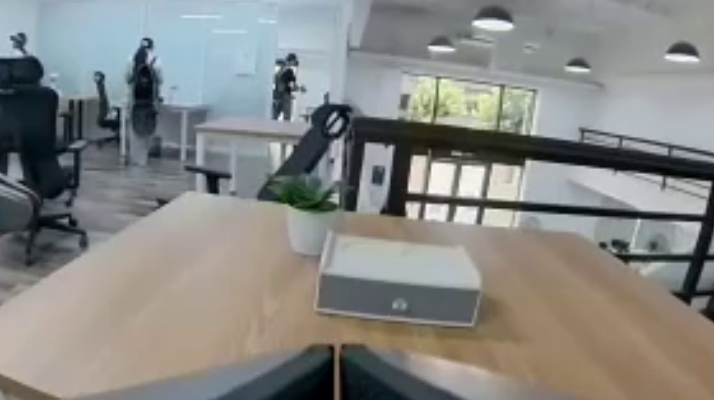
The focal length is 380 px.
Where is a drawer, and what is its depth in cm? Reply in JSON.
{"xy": [396, 304], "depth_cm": 54.6}
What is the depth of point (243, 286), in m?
0.618
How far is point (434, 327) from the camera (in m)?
0.547
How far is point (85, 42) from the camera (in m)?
5.017
